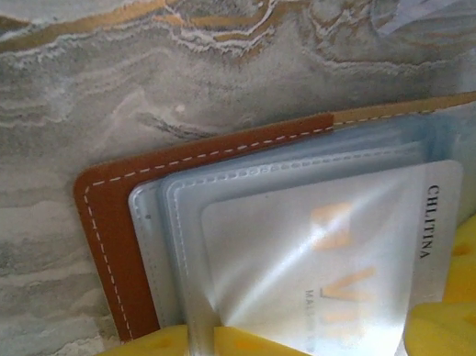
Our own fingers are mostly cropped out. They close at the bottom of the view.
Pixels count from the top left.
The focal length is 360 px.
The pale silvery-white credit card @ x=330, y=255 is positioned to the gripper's right.
